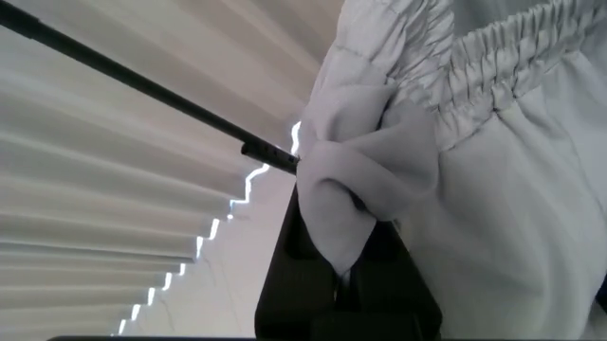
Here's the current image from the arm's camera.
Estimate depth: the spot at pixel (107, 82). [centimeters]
It's roughly 100.2 cm from the lens.
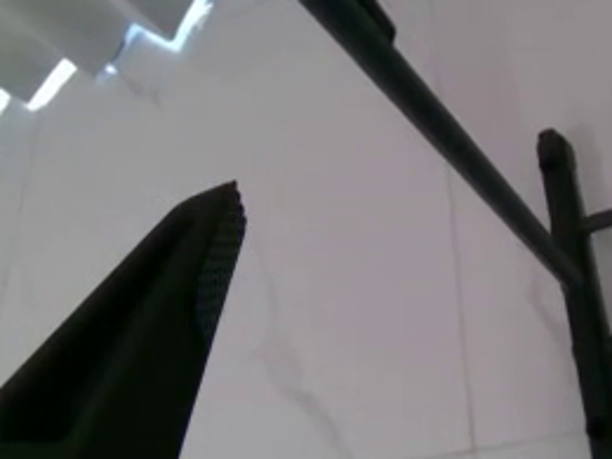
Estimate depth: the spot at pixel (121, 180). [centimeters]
It's roughly 130.8 cm from the lens.
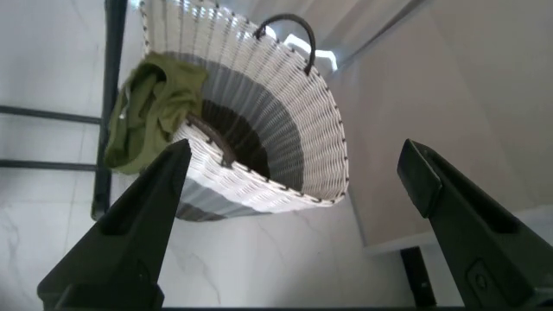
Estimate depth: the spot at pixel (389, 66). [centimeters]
It's roughly 113.4 cm from the lens.
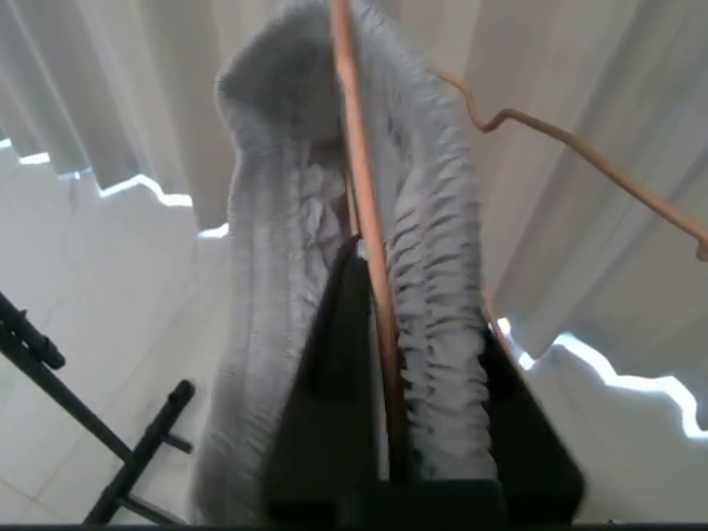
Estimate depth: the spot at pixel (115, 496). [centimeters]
It's roughly 96.5 cm from the lens.
